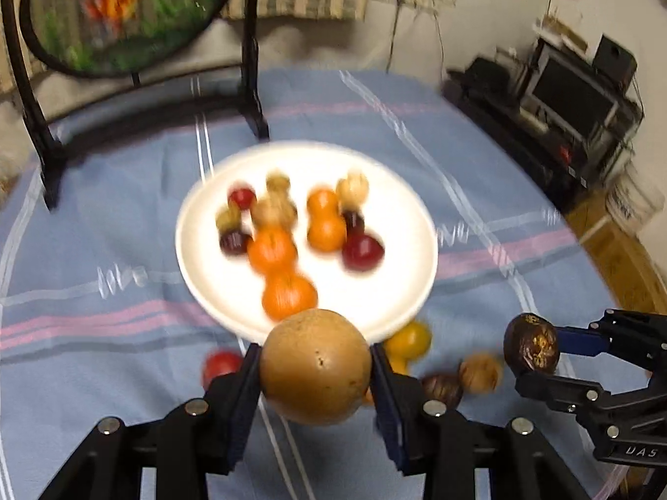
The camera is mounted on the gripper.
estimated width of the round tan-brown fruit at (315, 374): 4.0 centimetres
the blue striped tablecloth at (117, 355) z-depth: 21.8 centimetres
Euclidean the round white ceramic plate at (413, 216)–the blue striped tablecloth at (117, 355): 32.5 centimetres
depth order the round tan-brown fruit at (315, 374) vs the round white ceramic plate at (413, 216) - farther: The round white ceramic plate
